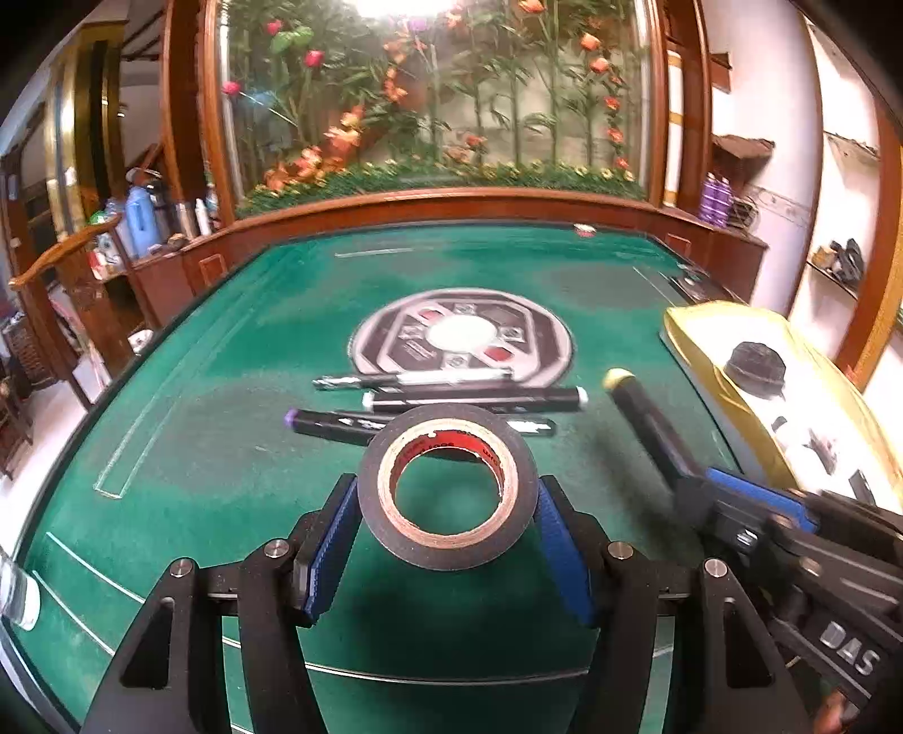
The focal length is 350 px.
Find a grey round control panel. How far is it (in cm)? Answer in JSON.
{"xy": [460, 337], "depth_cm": 29.9}
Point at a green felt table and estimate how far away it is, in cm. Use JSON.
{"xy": [226, 429], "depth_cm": 22.3}
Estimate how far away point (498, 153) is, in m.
1.095
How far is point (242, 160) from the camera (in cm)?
104.0
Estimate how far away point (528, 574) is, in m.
0.143
